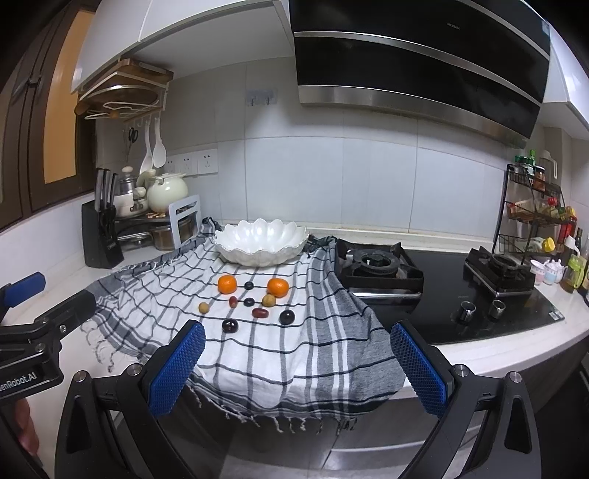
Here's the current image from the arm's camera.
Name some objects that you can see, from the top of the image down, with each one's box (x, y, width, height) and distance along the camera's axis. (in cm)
white ladle: [153, 116, 14, 52], 64.0 cm
white ladle: [140, 117, 13, 58], 65.5 cm
white scalloped bowl: [212, 219, 96, 48], 74.6 cm
checkered cloth: [88, 236, 317, 184], 33.1 cm
black gas stove: [336, 240, 228, 104], 45.1 cm
orange fruit: [218, 275, 19, 19], 47.7 cm
orange fruit: [267, 278, 22, 20], 46.5 cm
small brown fruit: [261, 294, 15, 14], 44.1 cm
small brown fruit: [198, 302, 12, 12], 41.3 cm
red date: [252, 308, 17, 11], 41.3 cm

